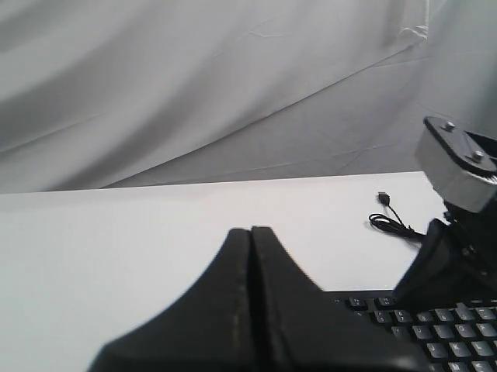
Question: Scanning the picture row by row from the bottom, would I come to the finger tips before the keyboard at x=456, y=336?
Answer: No

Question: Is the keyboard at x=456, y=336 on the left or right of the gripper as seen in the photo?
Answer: right

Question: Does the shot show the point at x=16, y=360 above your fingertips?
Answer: No

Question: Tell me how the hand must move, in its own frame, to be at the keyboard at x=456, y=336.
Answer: Right by 5.2 inches, down by 4.5 inches, forward by 3.6 inches

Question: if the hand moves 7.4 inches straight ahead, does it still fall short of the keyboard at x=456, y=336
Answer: No

